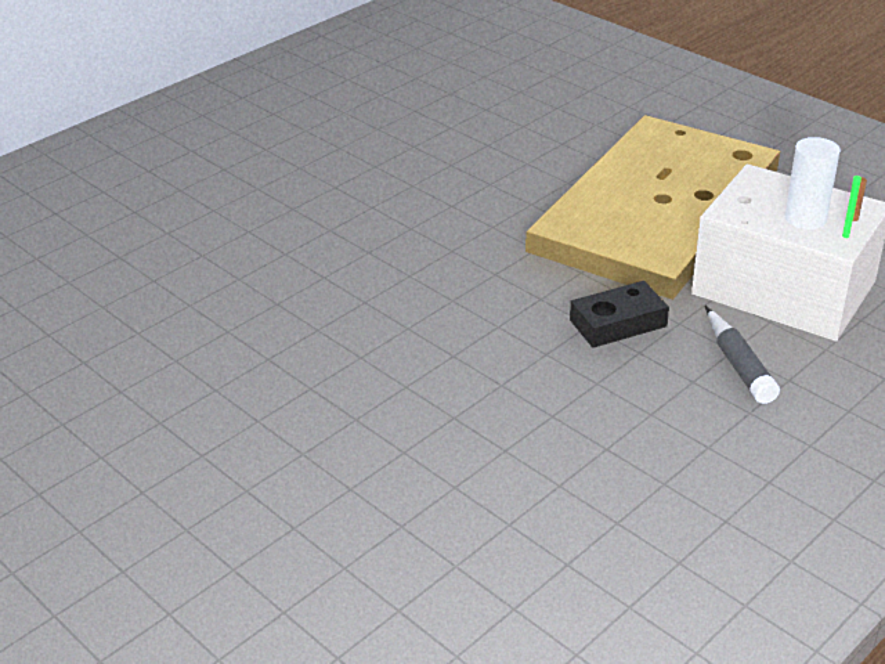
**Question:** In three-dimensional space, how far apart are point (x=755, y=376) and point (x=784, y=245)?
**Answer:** 99 millimeters

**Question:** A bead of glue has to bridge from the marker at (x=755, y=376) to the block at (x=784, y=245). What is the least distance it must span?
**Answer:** 19 millimeters

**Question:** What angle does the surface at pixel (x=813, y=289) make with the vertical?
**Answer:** 0°

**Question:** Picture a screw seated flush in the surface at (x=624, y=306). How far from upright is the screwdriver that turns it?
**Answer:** 1°

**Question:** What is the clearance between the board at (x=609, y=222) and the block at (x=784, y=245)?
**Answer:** 9 millimeters

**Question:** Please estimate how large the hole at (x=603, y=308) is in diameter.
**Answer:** 18 millimeters

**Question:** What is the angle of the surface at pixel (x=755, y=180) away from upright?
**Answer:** 90°

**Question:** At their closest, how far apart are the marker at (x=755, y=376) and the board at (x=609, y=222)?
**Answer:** 28 millimeters

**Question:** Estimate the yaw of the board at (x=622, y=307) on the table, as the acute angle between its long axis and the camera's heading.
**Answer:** 68°

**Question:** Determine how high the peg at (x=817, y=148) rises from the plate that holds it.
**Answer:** 56 millimeters

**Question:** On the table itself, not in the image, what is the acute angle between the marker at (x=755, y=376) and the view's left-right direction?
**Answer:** 75°

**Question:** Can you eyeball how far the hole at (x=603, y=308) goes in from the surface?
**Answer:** 5 millimeters

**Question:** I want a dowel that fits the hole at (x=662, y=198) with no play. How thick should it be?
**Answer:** 15 millimeters

